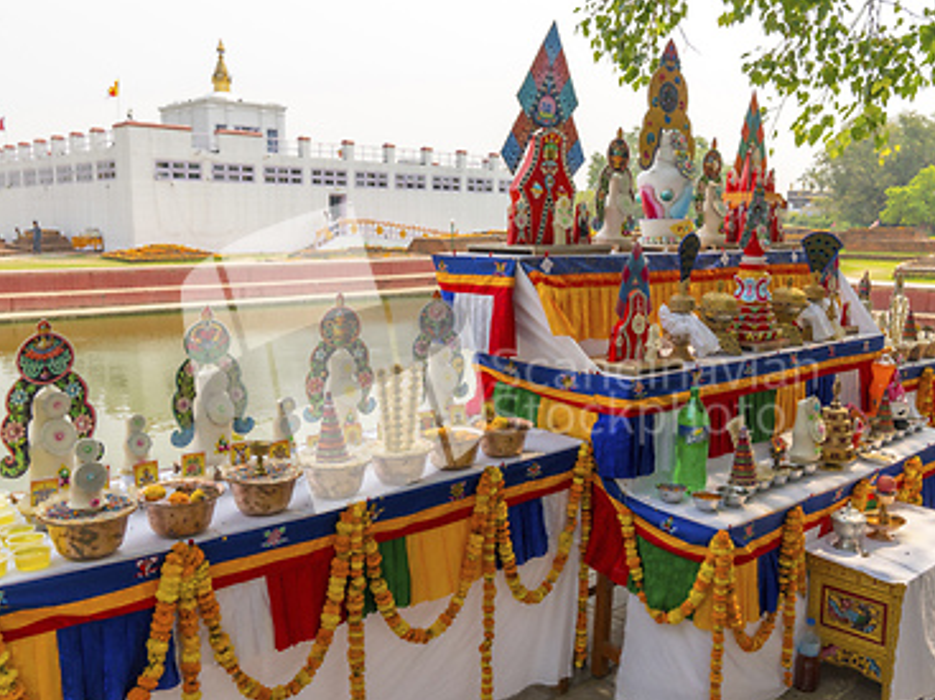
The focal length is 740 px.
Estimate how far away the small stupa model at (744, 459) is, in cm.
421.9
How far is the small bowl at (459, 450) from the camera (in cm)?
391.4
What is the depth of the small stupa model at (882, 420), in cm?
550.4
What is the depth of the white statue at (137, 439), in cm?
345.1
